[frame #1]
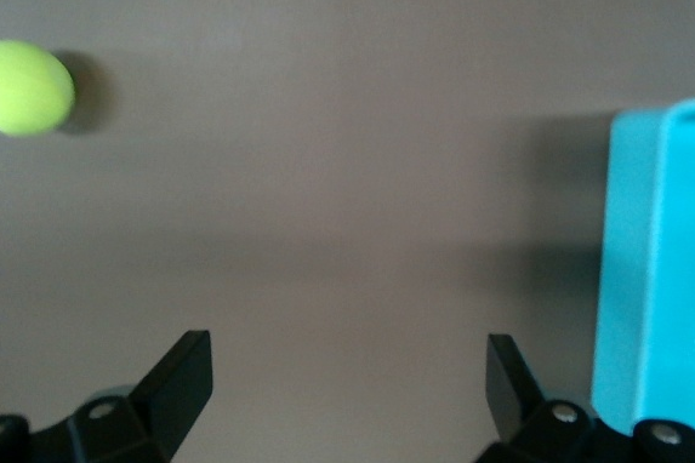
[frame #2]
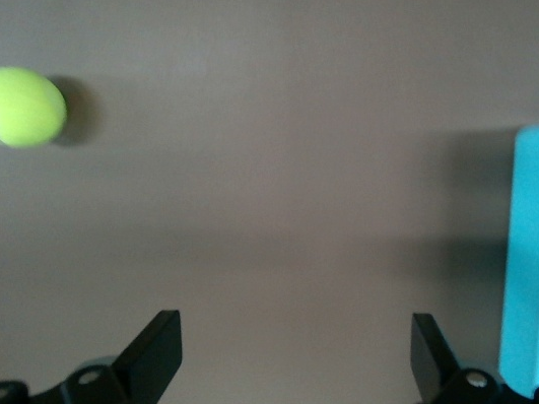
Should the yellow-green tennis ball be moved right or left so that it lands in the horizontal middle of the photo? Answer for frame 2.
Right.
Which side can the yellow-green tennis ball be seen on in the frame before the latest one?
Left.
